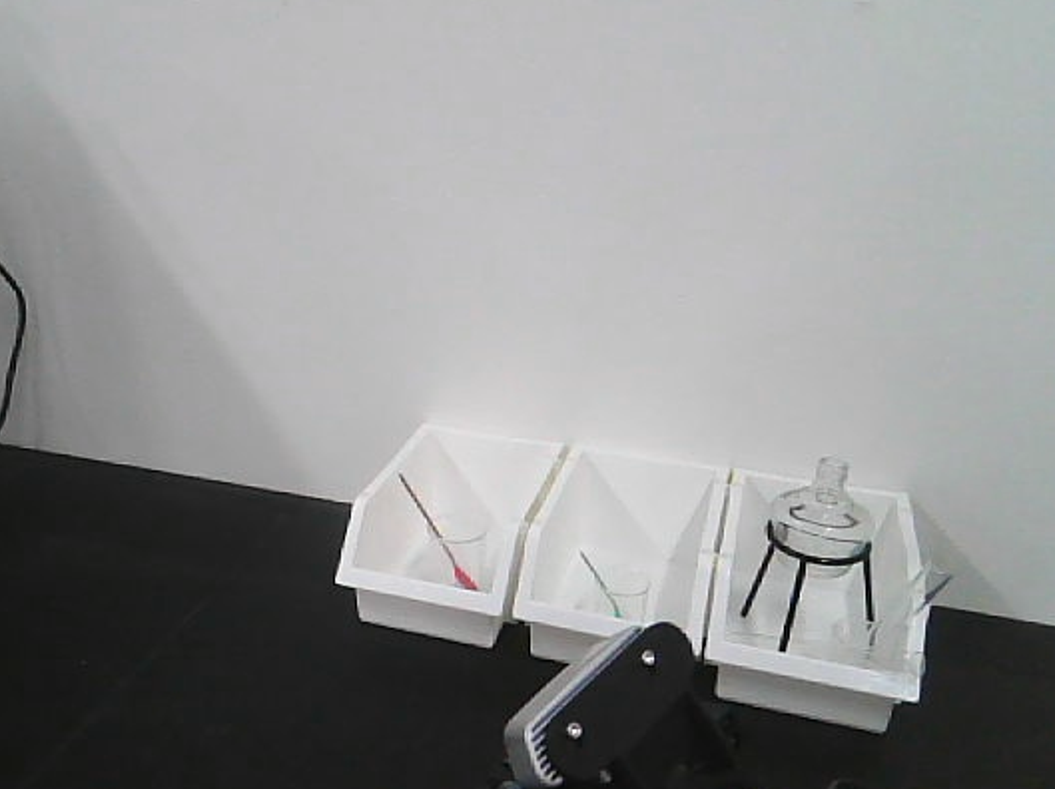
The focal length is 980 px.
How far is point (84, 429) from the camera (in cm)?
121.6
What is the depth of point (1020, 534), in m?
0.886
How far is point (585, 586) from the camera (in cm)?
96.1
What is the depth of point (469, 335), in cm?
99.3
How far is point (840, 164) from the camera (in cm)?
82.5
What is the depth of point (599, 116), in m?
0.869
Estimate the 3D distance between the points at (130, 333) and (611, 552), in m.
0.597
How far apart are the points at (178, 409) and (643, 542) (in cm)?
55.2
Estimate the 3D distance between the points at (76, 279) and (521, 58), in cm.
57.4
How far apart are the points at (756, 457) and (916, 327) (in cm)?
18.1
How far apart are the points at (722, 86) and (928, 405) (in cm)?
33.5
